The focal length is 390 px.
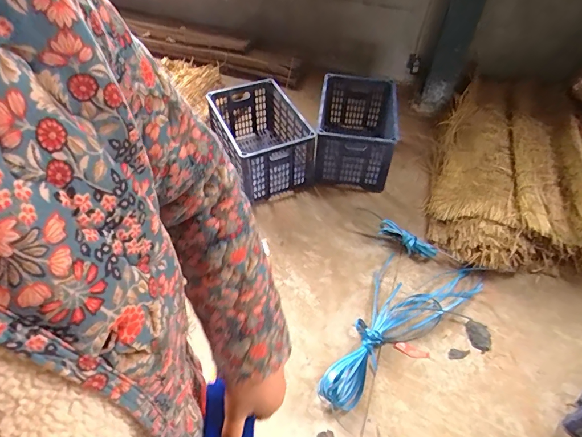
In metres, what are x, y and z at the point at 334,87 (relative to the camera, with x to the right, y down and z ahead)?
(0.218, -0.647, 1.925)

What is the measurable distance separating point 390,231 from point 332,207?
296mm

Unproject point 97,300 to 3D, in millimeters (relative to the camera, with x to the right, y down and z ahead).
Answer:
(-80, 34, 165)

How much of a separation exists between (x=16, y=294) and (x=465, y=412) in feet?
4.788

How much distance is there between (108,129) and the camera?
192 mm

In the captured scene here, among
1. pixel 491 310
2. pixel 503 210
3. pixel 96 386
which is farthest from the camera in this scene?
pixel 503 210

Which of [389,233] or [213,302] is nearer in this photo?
[213,302]

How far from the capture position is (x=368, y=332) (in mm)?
1385

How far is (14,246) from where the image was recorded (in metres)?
0.136

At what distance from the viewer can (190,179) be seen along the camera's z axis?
1.122ft

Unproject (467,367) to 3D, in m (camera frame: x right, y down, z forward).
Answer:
(0.618, 0.520, 1.363)

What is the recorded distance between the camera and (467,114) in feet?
6.768

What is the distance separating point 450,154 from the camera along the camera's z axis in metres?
1.937

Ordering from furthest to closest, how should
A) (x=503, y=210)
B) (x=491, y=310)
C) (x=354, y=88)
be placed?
(x=354, y=88) → (x=503, y=210) → (x=491, y=310)

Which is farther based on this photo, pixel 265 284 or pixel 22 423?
pixel 265 284

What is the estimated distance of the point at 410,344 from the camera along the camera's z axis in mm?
1404

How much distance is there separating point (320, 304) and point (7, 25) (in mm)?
1432

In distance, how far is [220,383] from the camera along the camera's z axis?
0.491 meters

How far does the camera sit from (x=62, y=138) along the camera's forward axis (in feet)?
0.511

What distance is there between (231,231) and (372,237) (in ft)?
4.491

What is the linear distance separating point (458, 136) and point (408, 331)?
111.3 cm

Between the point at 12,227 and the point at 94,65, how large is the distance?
0.277 ft
